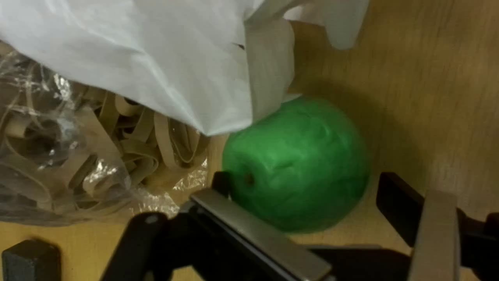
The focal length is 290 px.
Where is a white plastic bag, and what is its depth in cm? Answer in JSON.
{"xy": [193, 56], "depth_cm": 12.2}
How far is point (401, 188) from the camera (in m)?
0.141
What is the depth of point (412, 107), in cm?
17.9
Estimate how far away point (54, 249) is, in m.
0.322
